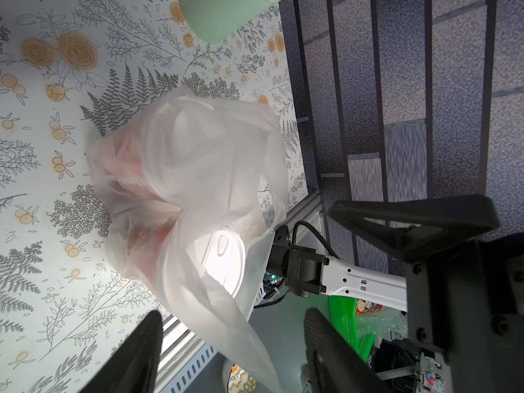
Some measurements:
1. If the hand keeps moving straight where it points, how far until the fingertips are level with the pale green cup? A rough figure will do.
355 millimeters
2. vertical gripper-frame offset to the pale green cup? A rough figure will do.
Up by 161 millimeters
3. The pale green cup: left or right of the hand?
Left
